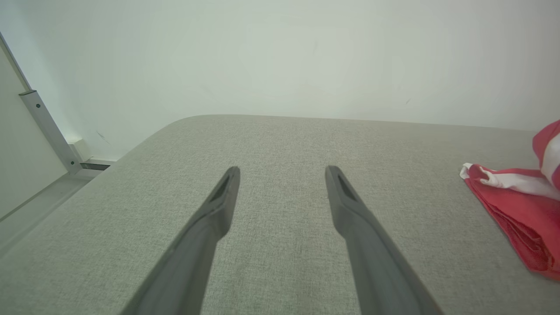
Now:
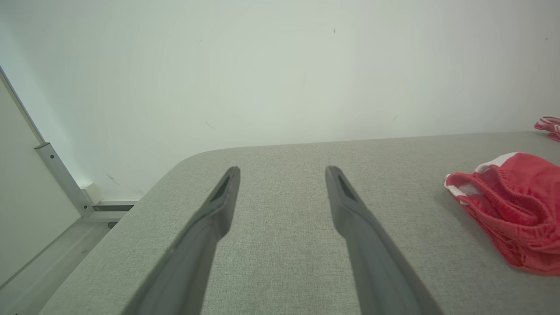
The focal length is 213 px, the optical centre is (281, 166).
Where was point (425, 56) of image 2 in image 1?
[453, 34]
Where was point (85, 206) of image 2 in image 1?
[72, 162]
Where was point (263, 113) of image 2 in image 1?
[266, 80]
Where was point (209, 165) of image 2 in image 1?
[200, 128]
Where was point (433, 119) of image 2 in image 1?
[449, 107]
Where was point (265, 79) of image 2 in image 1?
[273, 41]
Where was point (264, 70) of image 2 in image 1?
[272, 31]
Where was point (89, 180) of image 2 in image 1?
[78, 136]
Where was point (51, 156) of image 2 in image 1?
[37, 105]
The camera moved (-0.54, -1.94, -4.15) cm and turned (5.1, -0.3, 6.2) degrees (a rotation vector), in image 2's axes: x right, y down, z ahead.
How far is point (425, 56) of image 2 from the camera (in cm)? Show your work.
Same point in image 1: (453, 34)
Lens distortion: too large to triangulate
Depth by eye ≈ 57.0 cm
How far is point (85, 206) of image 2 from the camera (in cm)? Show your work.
Same point in image 1: (72, 162)
Lens distortion: too large to triangulate
Depth by eye ≈ 86.9 cm
